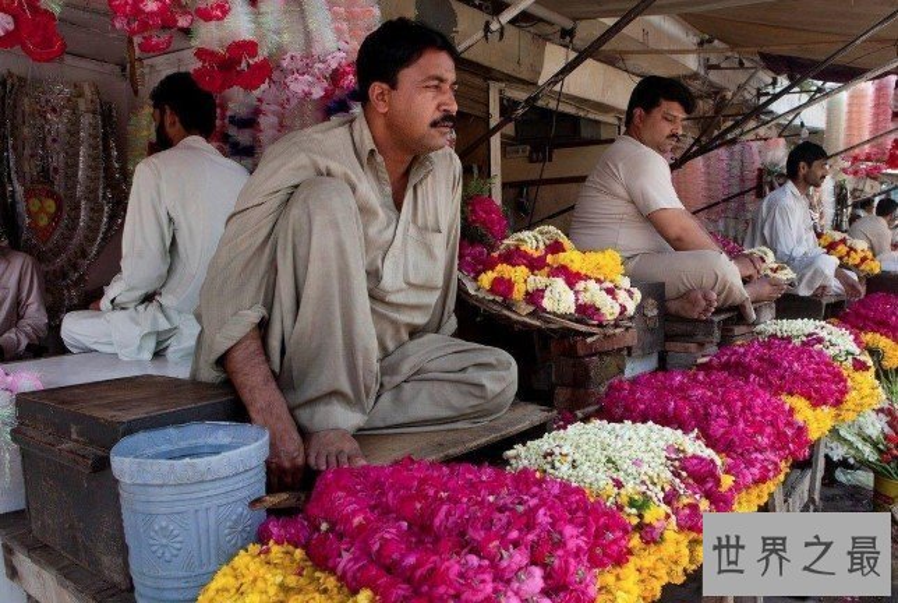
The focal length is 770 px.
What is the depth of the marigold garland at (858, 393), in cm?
397.1
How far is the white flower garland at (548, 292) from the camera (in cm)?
325.6
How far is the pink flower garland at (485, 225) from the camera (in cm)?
367.0
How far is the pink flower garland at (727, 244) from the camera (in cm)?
560.5
